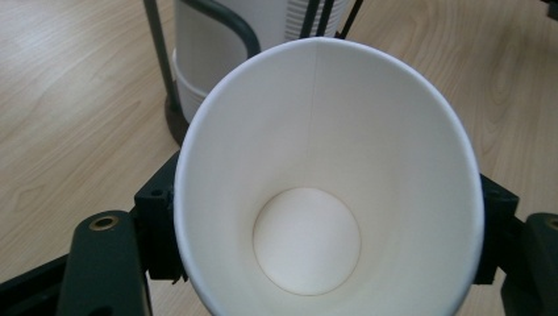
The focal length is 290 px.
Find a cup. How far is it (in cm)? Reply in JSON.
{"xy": [329, 191], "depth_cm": 12.5}
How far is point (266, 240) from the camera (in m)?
0.119
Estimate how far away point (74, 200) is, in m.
0.194
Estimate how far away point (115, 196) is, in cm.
19.9
